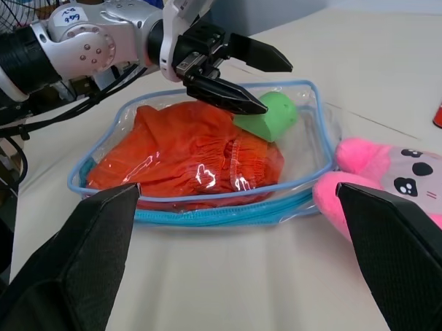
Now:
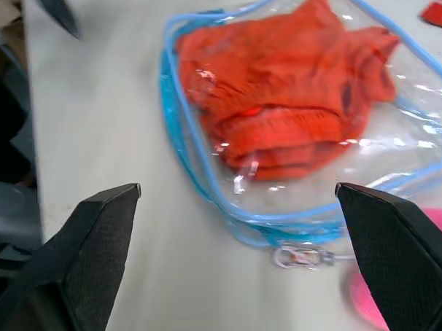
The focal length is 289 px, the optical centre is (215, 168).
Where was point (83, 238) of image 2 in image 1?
on the gripper
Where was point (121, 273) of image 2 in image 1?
on the gripper
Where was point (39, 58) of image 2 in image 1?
[42, 199]
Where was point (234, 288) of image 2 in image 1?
out of view
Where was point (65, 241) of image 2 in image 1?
on the gripper
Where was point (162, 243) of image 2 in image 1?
out of view
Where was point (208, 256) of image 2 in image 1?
out of view
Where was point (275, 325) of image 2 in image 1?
out of view
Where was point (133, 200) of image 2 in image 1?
on the gripper
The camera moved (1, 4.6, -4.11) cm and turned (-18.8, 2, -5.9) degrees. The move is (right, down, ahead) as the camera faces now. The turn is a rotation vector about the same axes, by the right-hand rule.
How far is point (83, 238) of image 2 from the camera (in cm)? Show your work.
Match in image 1: it moves with the camera, so can't triangulate
Depth by eye ≈ 6.2 cm
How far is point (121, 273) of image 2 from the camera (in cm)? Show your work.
Match in image 1: it moves with the camera, so can't triangulate
Depth by eye ≈ 8.2 cm
